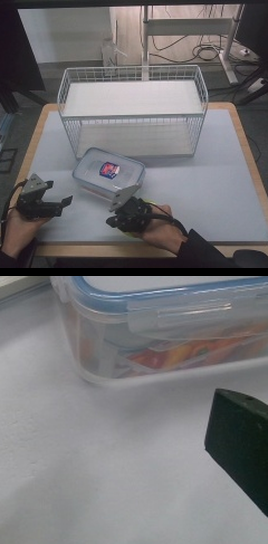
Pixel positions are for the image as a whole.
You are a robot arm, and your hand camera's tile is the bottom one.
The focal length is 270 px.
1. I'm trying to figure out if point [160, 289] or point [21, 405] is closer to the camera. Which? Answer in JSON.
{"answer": "point [160, 289]"}
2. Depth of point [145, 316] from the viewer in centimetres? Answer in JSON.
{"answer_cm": 12.0}
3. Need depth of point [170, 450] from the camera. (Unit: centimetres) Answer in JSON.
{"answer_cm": 15.6}
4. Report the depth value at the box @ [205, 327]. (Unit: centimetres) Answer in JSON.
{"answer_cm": 14.3}
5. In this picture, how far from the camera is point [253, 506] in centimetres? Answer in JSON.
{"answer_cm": 15.0}
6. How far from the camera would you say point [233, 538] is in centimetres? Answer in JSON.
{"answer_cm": 13.9}
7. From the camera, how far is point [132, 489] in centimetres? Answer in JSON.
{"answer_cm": 14.0}
